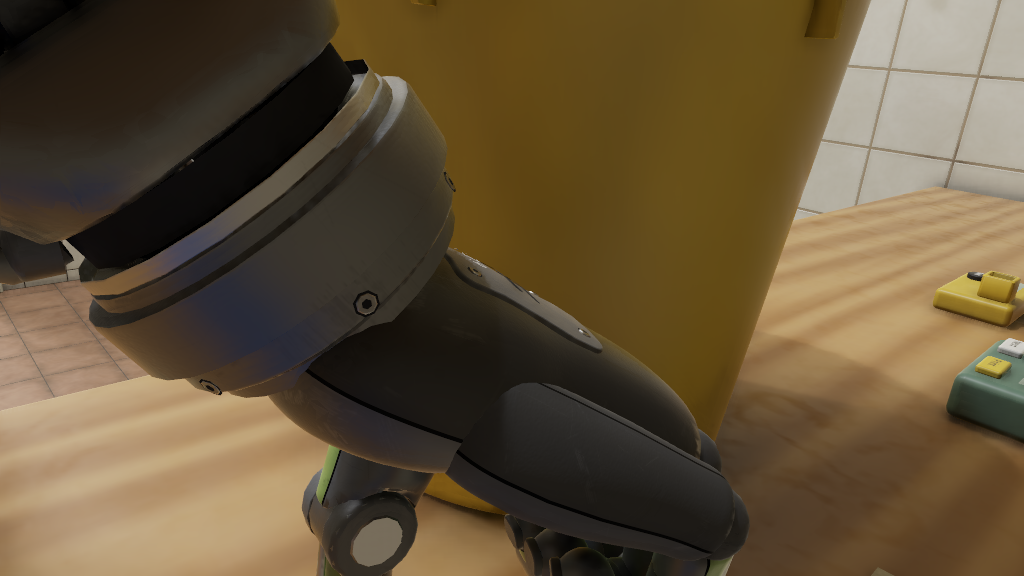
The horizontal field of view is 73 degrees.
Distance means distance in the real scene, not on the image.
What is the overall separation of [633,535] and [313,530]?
0.086 metres

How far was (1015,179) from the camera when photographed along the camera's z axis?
1217mm

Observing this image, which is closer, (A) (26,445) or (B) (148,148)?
(B) (148,148)

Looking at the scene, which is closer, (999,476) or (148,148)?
(148,148)

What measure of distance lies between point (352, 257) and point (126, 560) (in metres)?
0.236

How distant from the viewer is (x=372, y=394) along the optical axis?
0.108m

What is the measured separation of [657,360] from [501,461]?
6.79 inches

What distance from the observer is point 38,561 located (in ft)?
0.857

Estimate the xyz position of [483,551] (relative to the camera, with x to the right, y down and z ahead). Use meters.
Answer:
(-0.012, 0.108, 0.285)

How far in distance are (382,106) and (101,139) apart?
3.9cm

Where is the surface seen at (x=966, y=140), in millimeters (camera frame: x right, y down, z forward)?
(829, -269, 1261)

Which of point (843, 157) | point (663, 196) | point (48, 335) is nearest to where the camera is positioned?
point (663, 196)

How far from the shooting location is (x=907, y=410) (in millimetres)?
432

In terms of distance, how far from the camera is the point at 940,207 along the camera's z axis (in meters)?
1.101

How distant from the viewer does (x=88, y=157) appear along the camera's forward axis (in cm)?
8.6

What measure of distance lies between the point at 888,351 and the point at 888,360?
0.019m

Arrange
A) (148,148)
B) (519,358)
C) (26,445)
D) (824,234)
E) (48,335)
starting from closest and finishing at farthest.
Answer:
(148,148), (519,358), (26,445), (824,234), (48,335)

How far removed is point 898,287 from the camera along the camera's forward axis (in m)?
0.676

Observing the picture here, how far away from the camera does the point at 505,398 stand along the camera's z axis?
0.117 metres

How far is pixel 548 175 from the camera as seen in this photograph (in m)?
0.235

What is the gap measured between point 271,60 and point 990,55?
1466 mm

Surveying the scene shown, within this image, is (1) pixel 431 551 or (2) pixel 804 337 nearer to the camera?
(1) pixel 431 551

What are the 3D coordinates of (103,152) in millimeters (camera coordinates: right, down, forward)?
(-51, -17, 86)
